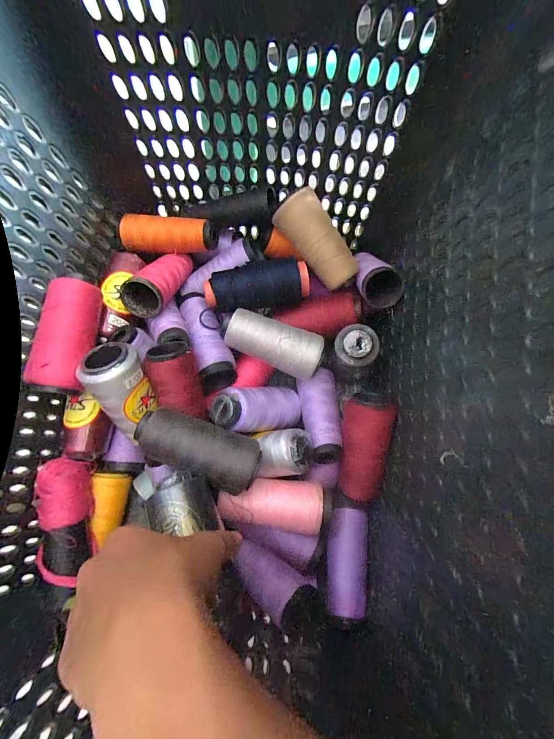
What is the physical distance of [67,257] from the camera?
338mm

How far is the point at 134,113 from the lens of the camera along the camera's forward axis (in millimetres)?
320

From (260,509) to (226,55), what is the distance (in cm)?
40.0

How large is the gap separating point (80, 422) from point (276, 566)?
24.4 centimetres

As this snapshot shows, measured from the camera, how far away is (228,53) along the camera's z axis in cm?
27.7

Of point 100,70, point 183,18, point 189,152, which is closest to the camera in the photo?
point 183,18

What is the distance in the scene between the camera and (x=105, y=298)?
0.357m

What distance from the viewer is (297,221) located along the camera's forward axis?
36.4 centimetres

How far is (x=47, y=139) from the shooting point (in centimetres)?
29.5

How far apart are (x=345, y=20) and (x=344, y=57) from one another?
0.023 meters

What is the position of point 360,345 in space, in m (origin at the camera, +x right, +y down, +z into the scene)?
(0.083, -0.024, 0.338)

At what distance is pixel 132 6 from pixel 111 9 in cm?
1.6

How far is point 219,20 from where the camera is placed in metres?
0.256

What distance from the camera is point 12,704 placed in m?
0.238

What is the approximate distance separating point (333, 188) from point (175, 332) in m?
0.240

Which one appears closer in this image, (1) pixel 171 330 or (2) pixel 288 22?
(2) pixel 288 22

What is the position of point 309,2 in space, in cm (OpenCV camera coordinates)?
(2.4, -26.4, 24.4)

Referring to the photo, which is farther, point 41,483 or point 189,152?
point 189,152

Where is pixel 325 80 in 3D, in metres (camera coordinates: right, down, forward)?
(0.041, -0.248, 0.290)

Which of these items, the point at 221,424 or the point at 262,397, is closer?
the point at 221,424

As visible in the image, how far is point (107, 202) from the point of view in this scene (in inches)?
15.07

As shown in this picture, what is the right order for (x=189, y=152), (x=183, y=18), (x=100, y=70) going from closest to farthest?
(x=183, y=18) < (x=100, y=70) < (x=189, y=152)

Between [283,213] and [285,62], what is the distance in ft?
0.400
